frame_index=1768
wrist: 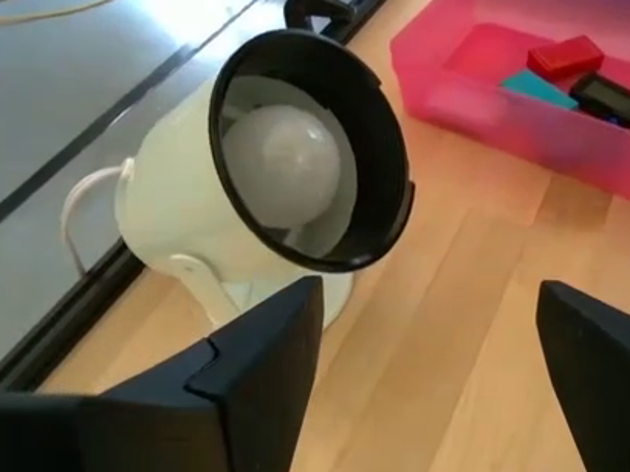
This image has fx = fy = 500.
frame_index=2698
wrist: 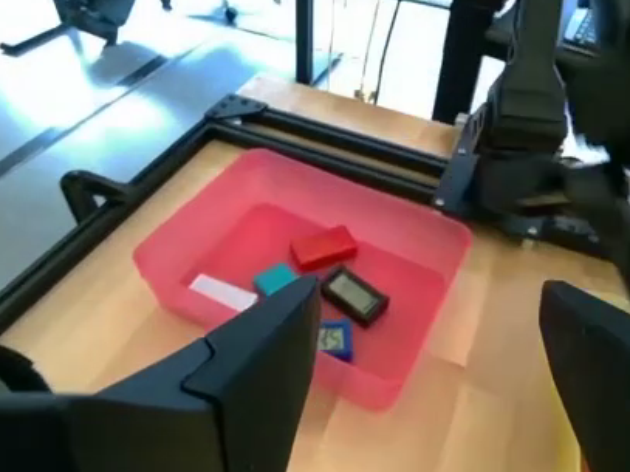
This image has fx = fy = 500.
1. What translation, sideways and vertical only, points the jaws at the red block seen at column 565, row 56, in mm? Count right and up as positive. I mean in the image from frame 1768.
[+158, +34]
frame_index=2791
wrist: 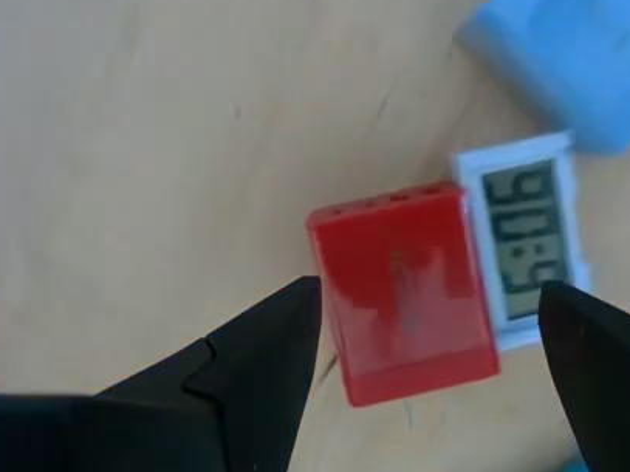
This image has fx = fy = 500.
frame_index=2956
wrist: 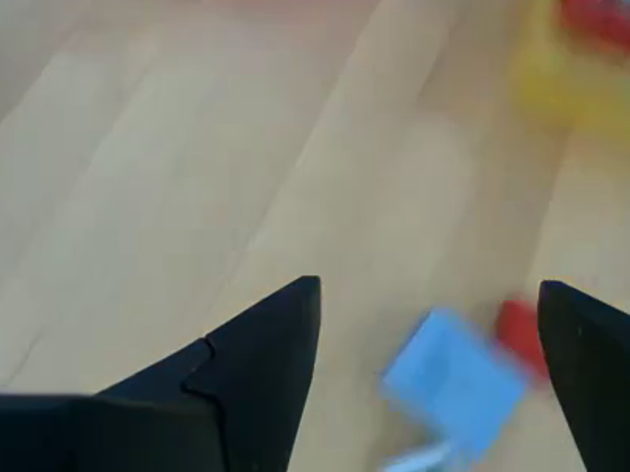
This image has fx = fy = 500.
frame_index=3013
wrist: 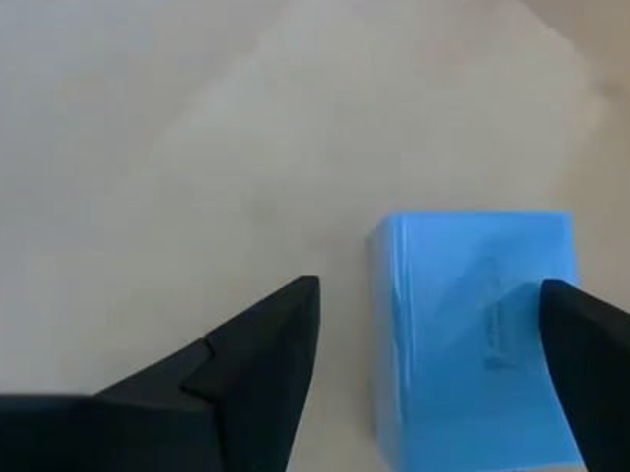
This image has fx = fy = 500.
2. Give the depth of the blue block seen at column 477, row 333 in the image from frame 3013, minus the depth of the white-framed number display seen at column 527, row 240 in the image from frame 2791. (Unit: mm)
-48
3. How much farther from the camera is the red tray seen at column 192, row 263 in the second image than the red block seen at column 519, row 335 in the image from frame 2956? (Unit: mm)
228
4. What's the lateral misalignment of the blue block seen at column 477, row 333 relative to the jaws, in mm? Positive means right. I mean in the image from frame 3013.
+10
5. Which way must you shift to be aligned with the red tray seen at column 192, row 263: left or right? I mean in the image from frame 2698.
left
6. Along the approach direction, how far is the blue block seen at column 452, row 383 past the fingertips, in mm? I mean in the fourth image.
92
